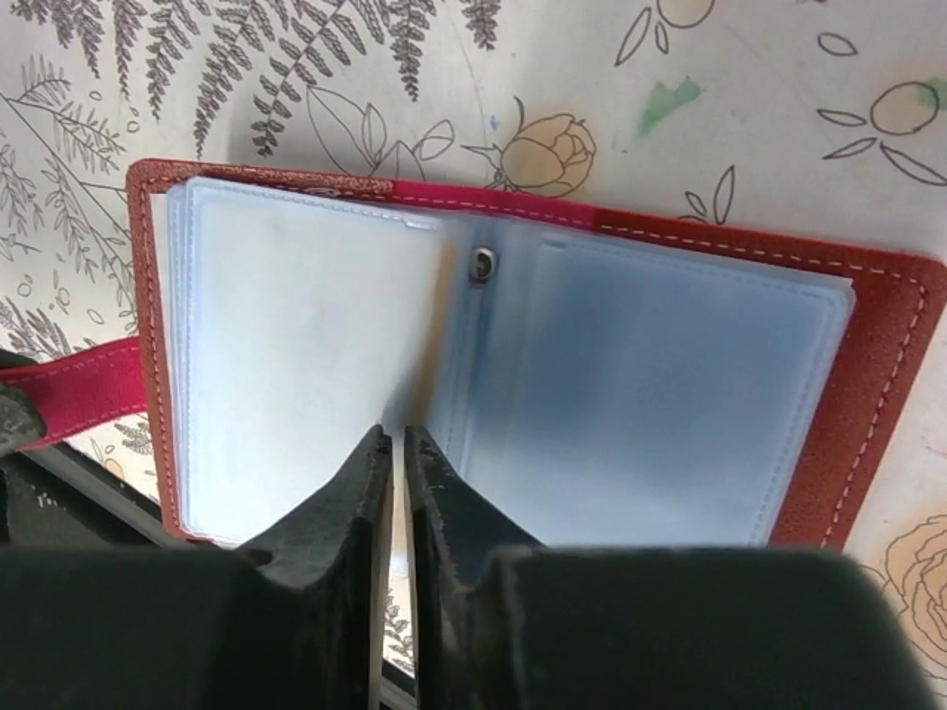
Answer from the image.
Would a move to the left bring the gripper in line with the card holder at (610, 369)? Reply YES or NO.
NO

